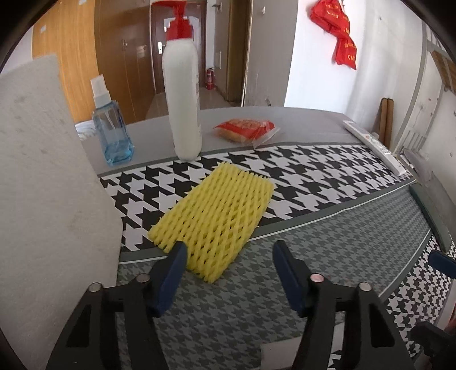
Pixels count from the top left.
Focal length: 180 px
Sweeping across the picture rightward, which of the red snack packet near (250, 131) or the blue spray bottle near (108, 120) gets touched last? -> the red snack packet
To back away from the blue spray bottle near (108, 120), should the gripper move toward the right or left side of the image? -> right
